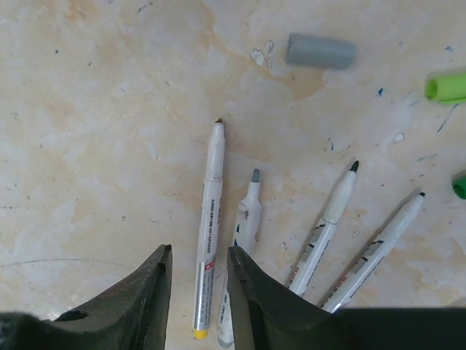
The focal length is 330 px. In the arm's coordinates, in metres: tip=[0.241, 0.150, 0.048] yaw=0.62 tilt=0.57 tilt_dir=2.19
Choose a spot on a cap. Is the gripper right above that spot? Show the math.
Cap: at (458, 88)
Where the gripper would land: (201, 224)
Offset right in the image: about 0.120 m
Offset up in the image: about 0.072 m
Image right, in the arm's axes = (cos(yaw), sin(yaw)) = (cos(0.62), sin(0.62)) = (0.814, 0.581)
Image up, in the arm's axes = (-sin(yaw), cos(yaw)) = (-0.581, 0.814)
Move = offset right * image right + offset up * image up = 0.120 * (0.814, 0.581) + 0.072 * (-0.581, 0.814) = (0.056, 0.128) m
Goal = tip + move = (0.241, 0.150) + (0.056, 0.128) = (0.297, 0.278) m
Length of the move = sqrt(0.056^2 + 0.128^2) = 0.140 m
Lined up (within 0.02 m)? 0.140 >= 0.02, so no
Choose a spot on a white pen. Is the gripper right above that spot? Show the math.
White pen: at (380, 248)
Where the gripper would land: (201, 224)
Offset right in the image: about 0.098 m
Offset up in the image: about -0.012 m
Image right, in the arm's axes = (cos(yaw), sin(yaw)) = (cos(0.62), sin(0.62)) = (0.814, 0.581)
Image up, in the arm's axes = (-sin(yaw), cos(yaw)) = (-0.581, 0.814)
Move = offset right * image right + offset up * image up = 0.098 * (0.814, 0.581) + (-0.012) * (-0.581, 0.814) = (0.087, 0.047) m
Goal = tip + move = (0.241, 0.150) + (0.087, 0.047) = (0.328, 0.197) m
Length of the move = sqrt(0.087^2 + 0.047^2) = 0.099 m
Lined up (within 0.02 m)? 0.099 >= 0.02, so no
